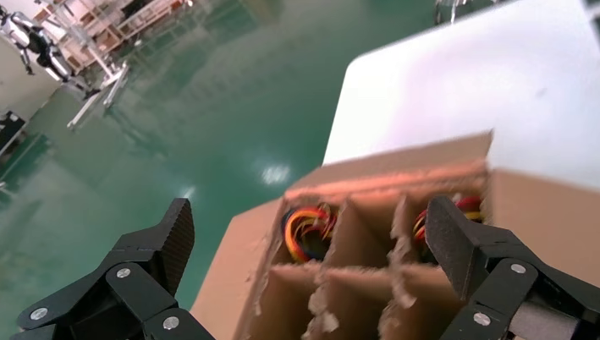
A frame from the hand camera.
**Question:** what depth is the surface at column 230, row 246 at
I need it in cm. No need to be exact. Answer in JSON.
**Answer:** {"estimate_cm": 53}

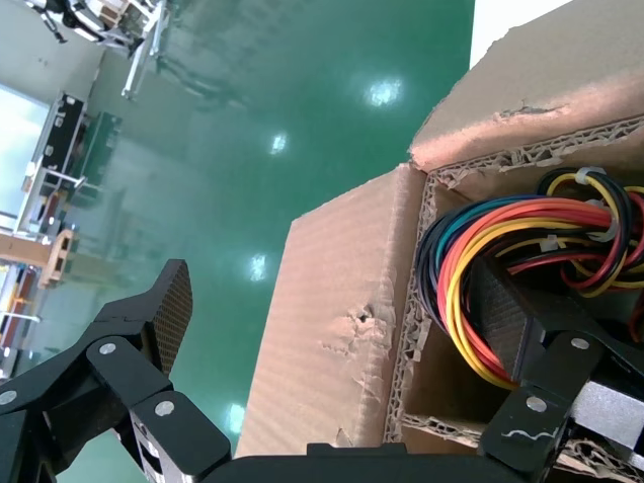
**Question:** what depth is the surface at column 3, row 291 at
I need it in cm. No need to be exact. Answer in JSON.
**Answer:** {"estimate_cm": 562}

